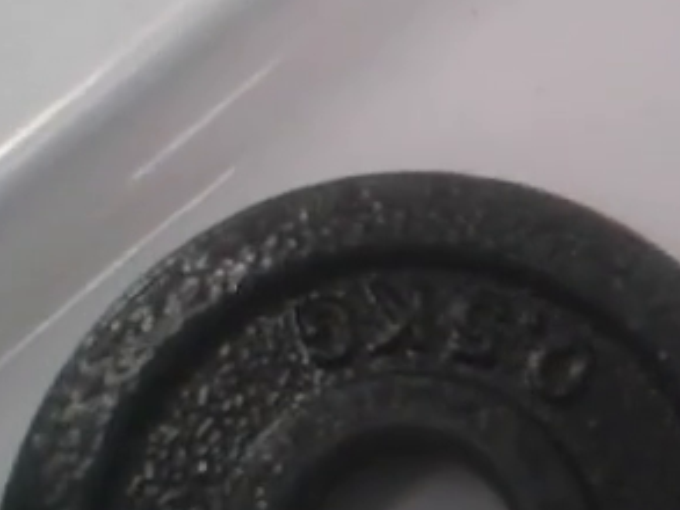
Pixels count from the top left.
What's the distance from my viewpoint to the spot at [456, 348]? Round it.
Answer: around 13 centimeters
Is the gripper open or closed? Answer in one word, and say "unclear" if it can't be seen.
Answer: Unclear
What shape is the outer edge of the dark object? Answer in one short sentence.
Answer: Its outer edge is round.
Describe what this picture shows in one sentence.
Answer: A dark, rough-textured weight plate with raised lettering and a hole in its middle lies on a pale, smooth surface.
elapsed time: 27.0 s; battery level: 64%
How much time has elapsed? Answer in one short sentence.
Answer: The elapsed time is 27.0 s.
